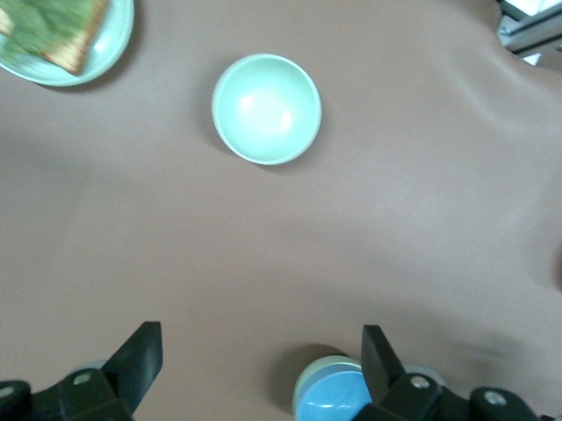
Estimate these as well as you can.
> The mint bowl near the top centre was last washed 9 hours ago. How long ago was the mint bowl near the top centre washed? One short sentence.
It was washed 9 hours ago.
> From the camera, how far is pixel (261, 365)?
21.7 inches
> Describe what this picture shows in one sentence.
A mint bowl sits on a beige surface, with bread and something leafy green on a plate at top left, a blue bowl stacked with a paler one at the bottom, and black gripper parts along the lower edge.
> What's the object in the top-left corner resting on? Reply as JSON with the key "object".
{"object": "plate"}
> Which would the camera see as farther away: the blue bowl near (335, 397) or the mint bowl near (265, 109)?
the blue bowl
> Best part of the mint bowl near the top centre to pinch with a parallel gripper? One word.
Rim
